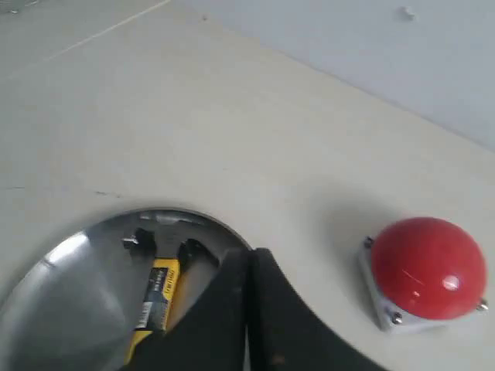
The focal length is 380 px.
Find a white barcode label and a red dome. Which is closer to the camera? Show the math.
White barcode label: pixel (147, 305), depth ~ 36.1 cm
Red dome: pixel (428, 268), depth ~ 30.0 cm
Compare the depths: 30.0 < 36.1
Closer to the camera: red dome
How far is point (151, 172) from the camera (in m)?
0.470
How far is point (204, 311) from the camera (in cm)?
8.1
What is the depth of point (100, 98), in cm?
57.5
